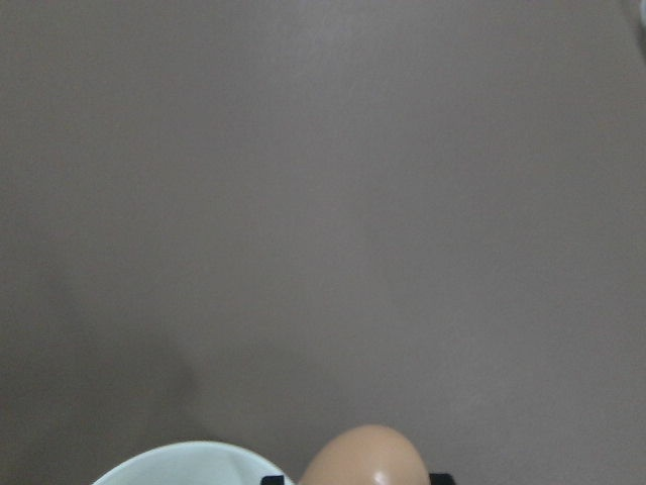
From where the camera sits, does the point at (512, 151) lie nearer than the point at (25, 299)?
no
I'd like the distance from the camera to the point at (27, 222). Answer in centimetres.
Its depth is about 24cm.
Length of the straight line joining the point at (512, 151) and the point at (25, 299) in centimetres?
About 31cm, straight-line.
Find the depth of the point at (572, 423). Answer in centimetres.
The point at (572, 423) sits about 30cm away.
